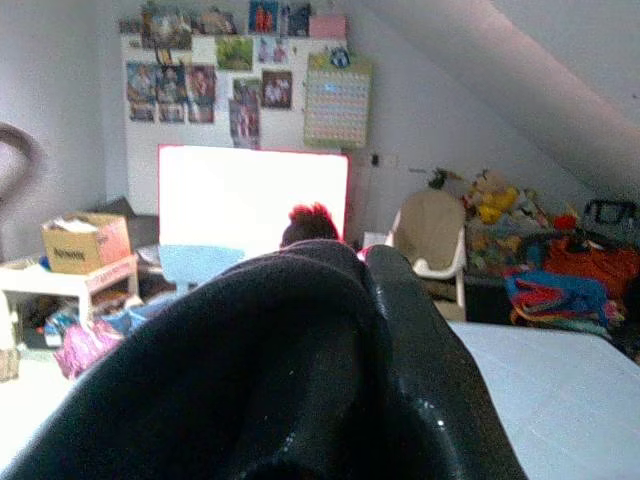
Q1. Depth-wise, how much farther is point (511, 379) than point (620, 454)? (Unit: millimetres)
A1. 131

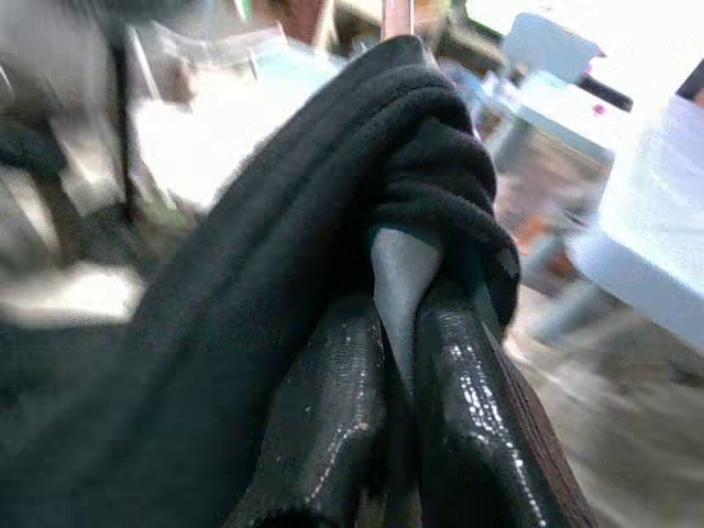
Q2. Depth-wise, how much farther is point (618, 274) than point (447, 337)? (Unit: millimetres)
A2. 277

